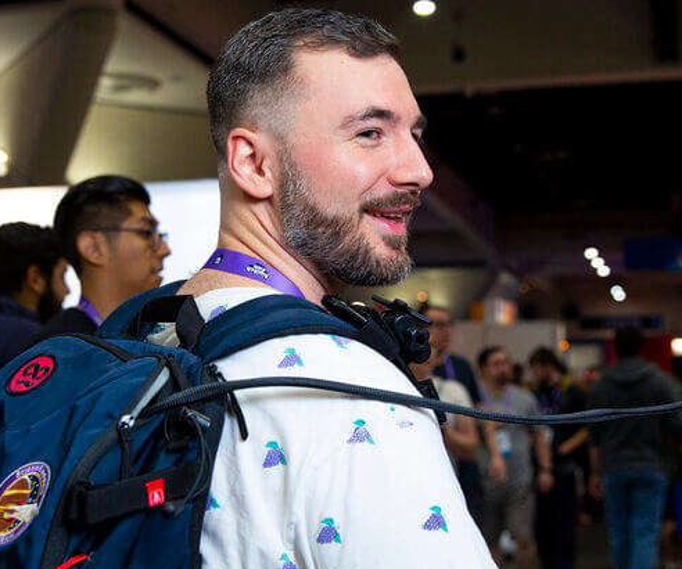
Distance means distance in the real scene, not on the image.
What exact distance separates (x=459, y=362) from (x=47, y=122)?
259cm

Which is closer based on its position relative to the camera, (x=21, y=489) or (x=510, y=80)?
(x=21, y=489)

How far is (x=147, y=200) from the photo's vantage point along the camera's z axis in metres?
2.55

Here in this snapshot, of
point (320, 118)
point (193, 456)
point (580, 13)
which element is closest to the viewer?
point (193, 456)

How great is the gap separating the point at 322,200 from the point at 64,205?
169 cm

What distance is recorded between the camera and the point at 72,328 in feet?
7.28

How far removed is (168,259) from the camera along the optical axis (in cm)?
298

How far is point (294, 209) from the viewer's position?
3.35 feet

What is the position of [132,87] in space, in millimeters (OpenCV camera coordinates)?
(-1410, -1329, 6655)

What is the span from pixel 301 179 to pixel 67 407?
0.33m

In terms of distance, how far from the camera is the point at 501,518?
552cm

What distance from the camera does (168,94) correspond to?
6759 millimetres

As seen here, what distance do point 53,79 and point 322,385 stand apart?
204 inches

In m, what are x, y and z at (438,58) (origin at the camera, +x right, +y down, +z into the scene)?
(0.79, -1.83, 7.92)

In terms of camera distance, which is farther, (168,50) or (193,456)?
(168,50)

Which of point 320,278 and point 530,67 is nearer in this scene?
point 320,278

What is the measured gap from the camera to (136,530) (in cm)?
80

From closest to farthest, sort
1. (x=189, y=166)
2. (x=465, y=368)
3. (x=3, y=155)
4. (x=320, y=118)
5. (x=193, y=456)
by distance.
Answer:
(x=193, y=456)
(x=320, y=118)
(x=3, y=155)
(x=465, y=368)
(x=189, y=166)

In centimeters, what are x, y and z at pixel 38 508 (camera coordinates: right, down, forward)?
(-25, 19, 80)

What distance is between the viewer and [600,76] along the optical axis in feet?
25.4

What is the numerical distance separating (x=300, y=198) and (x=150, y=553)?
0.39 metres

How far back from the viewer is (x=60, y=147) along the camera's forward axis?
17.5 ft

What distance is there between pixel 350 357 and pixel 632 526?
4526 mm
